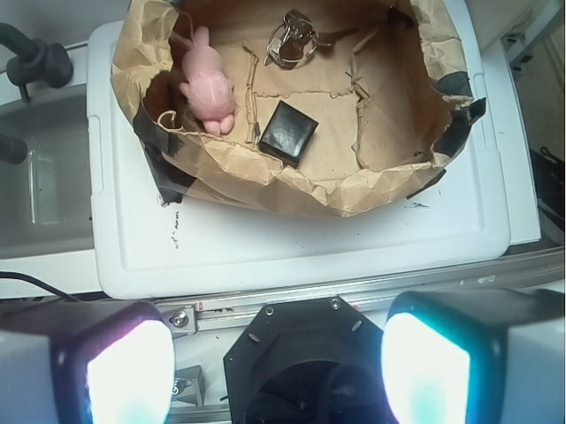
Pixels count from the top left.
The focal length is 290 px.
Q1. how far is it the small glossy square black box located at [287, 132] to pixel [355, 115]
Measure in centimetres.
A1. 7.5 cm

Q2. Can you tell if pixel [355, 115] is more than 13 cm away from the camera?
A2. yes

Q3. how far pixel [387, 298] from pixel [114, 17]
Measure in centimetres.
A3. 42.2 cm

Q4. how far is it pixel [402, 64] to pixel [411, 255]
Measure in centimetres.
A4. 19.2 cm

